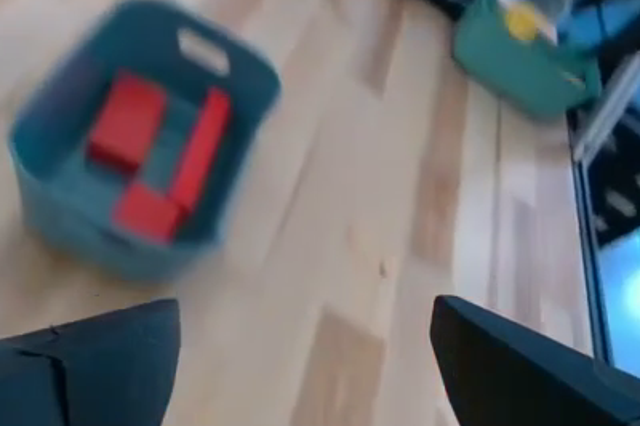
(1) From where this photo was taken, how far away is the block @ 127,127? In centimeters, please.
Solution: 30 centimeters
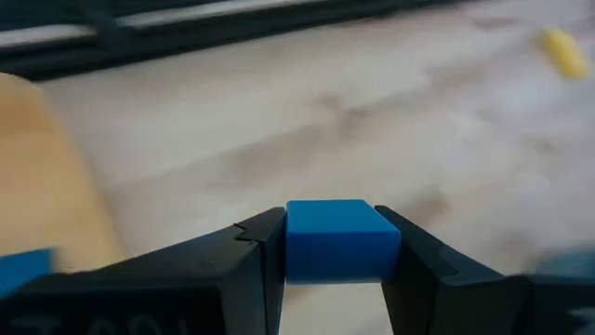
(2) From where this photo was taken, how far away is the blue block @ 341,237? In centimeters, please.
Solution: 8 centimeters
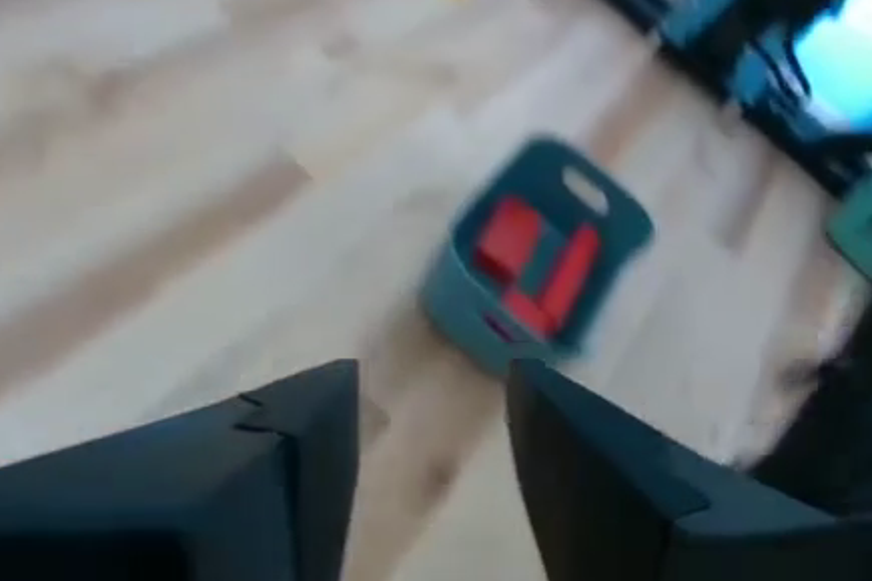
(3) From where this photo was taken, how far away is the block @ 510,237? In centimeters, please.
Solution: 42 centimeters
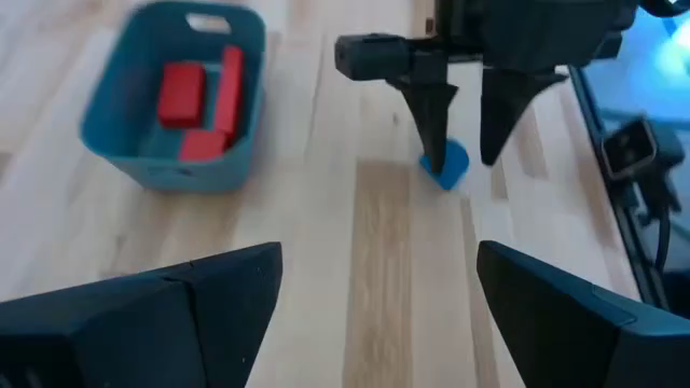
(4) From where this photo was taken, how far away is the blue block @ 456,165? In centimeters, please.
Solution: 28 centimeters
